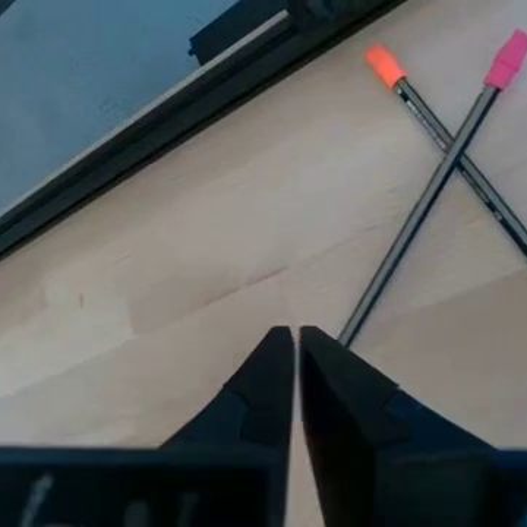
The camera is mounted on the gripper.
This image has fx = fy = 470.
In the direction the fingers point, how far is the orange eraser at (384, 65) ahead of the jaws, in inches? 6.5 inches along the approach axis.
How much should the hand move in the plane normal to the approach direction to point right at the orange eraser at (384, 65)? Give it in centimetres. It's 5.6 centimetres right and 6.5 centimetres up in the gripper's frame.
